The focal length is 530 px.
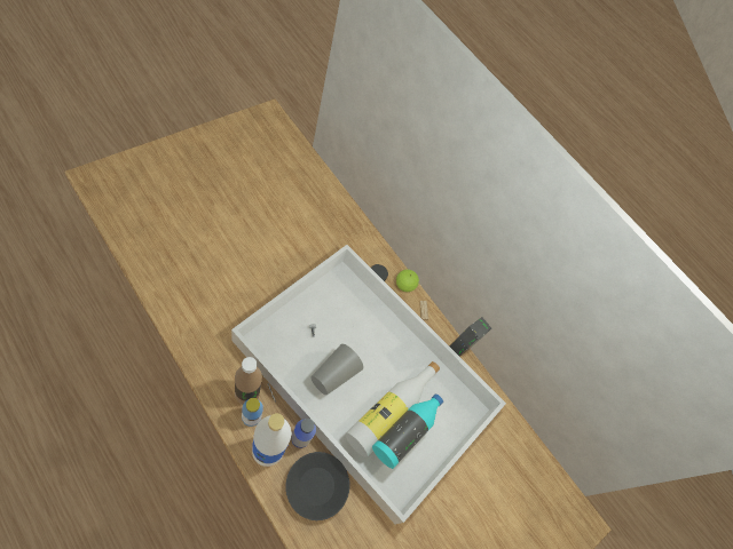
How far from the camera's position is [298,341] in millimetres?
1408

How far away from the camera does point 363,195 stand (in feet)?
6.689

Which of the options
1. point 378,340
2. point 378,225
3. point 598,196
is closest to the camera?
point 598,196

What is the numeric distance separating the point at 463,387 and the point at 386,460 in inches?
12.92

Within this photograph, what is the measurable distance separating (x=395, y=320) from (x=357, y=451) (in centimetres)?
37.6

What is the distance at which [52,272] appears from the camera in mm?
2114

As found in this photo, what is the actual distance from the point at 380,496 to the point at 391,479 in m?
0.096

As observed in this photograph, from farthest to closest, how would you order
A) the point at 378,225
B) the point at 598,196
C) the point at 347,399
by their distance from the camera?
the point at 378,225
the point at 347,399
the point at 598,196

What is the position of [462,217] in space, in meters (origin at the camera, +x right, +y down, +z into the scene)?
(0.291, -0.172, 1.621)

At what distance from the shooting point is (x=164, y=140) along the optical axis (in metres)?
1.618

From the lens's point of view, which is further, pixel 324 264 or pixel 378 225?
pixel 378 225

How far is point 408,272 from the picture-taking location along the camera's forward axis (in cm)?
151.3

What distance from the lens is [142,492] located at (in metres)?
1.828

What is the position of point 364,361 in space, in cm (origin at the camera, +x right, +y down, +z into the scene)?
(-0.5, 23.3, 142.1)

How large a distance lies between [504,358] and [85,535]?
148.9cm

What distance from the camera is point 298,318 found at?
4.719ft

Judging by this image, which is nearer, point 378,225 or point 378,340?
point 378,340

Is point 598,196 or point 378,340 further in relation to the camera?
point 378,340

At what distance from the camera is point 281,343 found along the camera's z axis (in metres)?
1.395

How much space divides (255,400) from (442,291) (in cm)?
89.6

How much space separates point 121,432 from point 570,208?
5.451 feet

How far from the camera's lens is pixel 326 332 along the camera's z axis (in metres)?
1.437

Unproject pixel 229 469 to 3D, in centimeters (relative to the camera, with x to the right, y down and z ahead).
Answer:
(-49.2, 70.3, 192.0)
